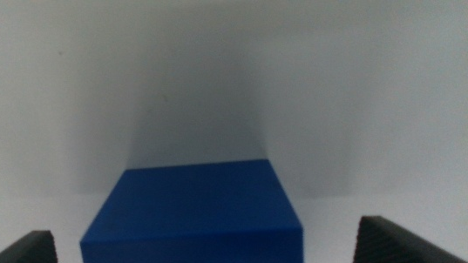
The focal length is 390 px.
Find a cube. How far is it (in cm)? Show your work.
Location: (193, 237)
Edge pixels: (84, 236), (301, 236)
Size in the image = 301 - 84 = 217 px
True size ~ 6.2 cm
Depth = focal length * true size / size in the image = 390 * 6.2 / 217 = 11.1 cm
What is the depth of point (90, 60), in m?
0.142
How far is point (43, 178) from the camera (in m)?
0.155
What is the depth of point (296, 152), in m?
0.153
